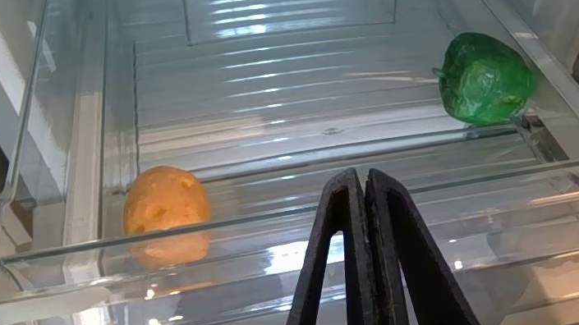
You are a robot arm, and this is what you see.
Q1. Camera-frame coordinates of the potato (x right, y down, z forward), in cm?
A1. (-10.6, -0.2, 36.2)

Q2. how far is the pepper from the camera along each axis (x right, y down, z forward)? give three numbers in cm.
A2. (14.3, -11.1, 46.0)

